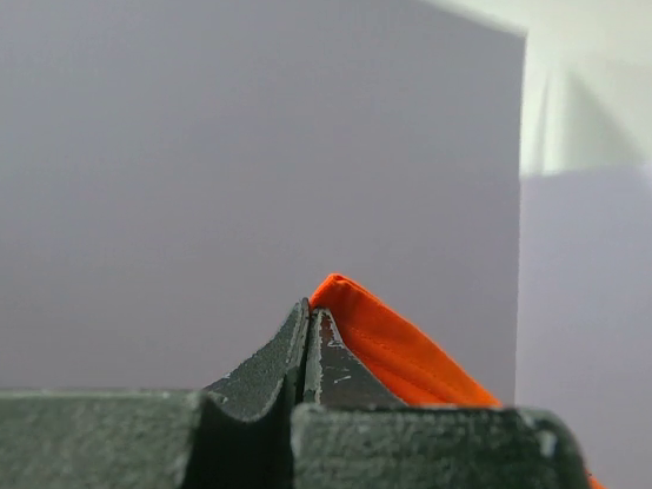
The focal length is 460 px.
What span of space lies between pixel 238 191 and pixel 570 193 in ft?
2.259

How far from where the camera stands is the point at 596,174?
0.911 meters

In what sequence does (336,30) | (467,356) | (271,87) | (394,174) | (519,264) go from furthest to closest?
(519,264), (467,356), (394,174), (336,30), (271,87)

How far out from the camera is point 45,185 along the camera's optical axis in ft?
2.010

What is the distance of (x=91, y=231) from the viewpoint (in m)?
0.638

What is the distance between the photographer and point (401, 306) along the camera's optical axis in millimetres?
886

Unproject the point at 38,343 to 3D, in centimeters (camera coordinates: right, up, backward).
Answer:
(-38.5, -13.3, -61.2)

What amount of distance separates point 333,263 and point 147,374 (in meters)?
0.348

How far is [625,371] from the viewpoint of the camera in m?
0.845

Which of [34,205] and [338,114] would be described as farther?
[338,114]

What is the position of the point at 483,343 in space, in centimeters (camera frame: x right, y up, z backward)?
(34.3, -21.6, -99.1)

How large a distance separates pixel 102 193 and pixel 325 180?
0.350m

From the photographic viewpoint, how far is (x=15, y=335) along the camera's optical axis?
1.968 ft

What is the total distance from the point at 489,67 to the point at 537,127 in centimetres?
18.2

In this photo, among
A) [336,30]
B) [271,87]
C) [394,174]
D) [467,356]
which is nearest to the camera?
[271,87]

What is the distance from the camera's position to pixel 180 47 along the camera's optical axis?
2.255ft

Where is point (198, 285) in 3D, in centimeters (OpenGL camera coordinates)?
(-19.5, -6.4, -70.7)

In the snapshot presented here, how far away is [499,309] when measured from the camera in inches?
39.76

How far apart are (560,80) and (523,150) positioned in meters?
0.160

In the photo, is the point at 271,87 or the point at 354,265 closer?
the point at 271,87

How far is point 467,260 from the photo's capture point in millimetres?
961

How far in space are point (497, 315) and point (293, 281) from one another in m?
0.498

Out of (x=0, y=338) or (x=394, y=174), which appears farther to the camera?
(x=394, y=174)
